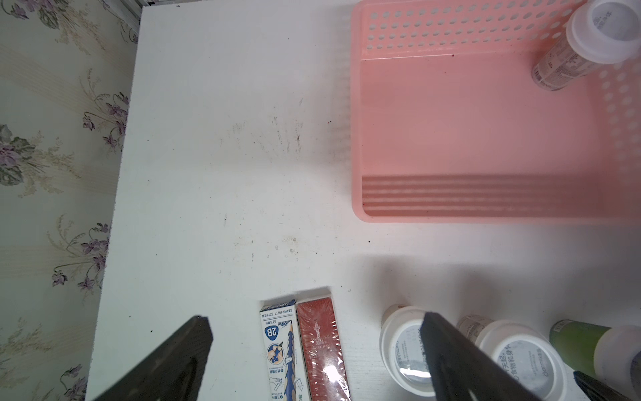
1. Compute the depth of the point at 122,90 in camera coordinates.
Approximately 0.426 metres
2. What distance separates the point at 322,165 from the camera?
Approximately 0.331 metres
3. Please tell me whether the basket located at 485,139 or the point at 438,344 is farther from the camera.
The basket located at 485,139
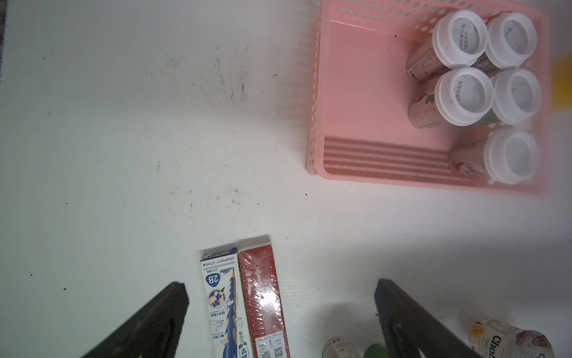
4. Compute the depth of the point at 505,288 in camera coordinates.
Approximately 0.354 metres
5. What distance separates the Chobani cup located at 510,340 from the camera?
Approximately 0.289 metres
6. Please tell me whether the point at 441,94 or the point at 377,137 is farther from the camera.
The point at 377,137
